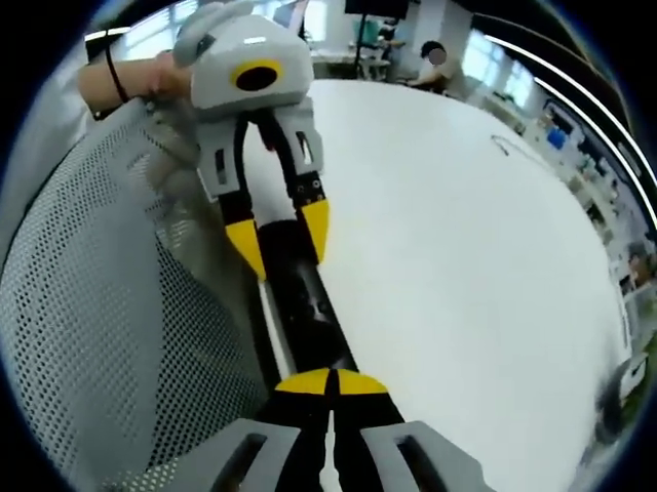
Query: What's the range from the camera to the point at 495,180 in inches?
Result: about 11.4 inches
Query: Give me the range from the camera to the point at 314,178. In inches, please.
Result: about 5.8 inches
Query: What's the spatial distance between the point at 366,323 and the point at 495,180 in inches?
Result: about 14.1 inches
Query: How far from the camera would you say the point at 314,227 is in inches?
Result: about 6.3 inches
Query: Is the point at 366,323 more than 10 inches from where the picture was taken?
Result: nope
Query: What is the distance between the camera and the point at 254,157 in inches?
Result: about 10.0 inches
